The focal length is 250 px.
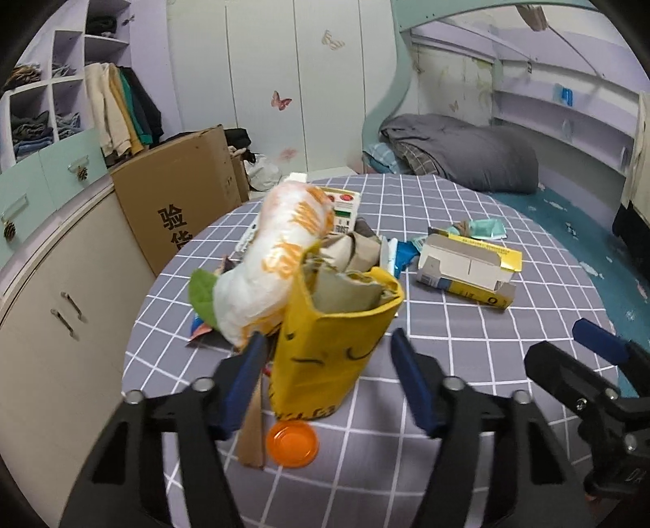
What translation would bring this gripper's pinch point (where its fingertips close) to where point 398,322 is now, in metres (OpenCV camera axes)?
(0.058, 0.006, 0.062)

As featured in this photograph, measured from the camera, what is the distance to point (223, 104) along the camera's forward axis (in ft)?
3.754

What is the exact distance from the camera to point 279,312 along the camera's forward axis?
0.136m

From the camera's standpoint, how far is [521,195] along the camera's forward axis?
1049mm

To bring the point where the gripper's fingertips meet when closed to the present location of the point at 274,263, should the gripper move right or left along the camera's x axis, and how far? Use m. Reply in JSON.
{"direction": "left", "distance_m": 0.028}

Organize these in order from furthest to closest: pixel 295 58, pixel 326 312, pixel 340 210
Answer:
pixel 295 58, pixel 340 210, pixel 326 312

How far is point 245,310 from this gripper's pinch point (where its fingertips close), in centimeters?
4.8

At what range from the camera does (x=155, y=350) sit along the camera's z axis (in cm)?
18.4

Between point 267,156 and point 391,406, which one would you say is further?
point 267,156

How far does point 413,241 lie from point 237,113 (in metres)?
1.448

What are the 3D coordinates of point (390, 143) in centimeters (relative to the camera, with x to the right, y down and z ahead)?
(38.5, -77.2, 133.9)

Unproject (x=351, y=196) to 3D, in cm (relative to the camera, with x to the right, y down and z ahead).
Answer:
(2.3, -7.0, 22.6)

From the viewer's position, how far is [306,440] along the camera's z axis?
0.122 metres

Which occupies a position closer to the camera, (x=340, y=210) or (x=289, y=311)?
(x=289, y=311)

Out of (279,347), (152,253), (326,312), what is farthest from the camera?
(152,253)

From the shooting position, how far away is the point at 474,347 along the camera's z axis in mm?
163

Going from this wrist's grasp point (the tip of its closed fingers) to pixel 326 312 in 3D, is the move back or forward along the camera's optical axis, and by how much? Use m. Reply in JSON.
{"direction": "back", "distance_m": 0.039}

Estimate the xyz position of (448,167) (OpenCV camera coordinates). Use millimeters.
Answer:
(546, -467, 963)

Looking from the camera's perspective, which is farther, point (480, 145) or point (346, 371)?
point (480, 145)

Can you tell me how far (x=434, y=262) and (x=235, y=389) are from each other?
0.179 meters

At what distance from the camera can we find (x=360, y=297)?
9.3cm

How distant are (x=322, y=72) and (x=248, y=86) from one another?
448 mm

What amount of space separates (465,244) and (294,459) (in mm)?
201

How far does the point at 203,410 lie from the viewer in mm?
60

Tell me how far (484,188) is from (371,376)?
1.257 metres

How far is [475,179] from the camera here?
0.990 metres

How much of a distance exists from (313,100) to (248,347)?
5.170 feet
